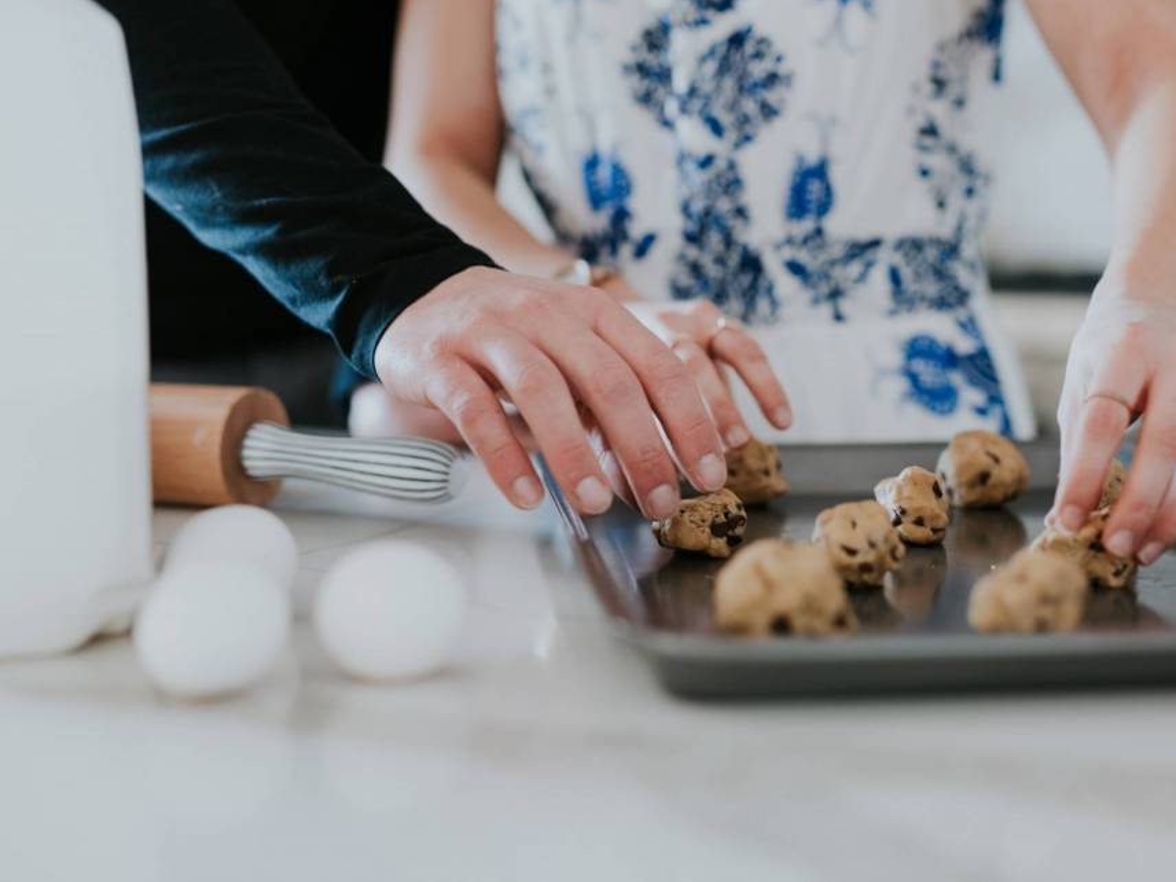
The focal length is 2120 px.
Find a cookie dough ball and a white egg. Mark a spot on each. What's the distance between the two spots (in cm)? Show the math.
Cookie dough ball: pixel (781, 592), depth ≈ 71.8 cm
White egg: pixel (390, 610), depth ≈ 73.3 cm
Difference across the image ≈ 13.5 cm
Depth difference = 73.3 - 71.8 = 1.5 cm
Total distance = √(difference across the image² + depth difference²) = √(13.5² + 1.5²) = 13.6 cm
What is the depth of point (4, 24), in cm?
72.0
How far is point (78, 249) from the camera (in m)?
0.740
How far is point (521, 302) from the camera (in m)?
0.871
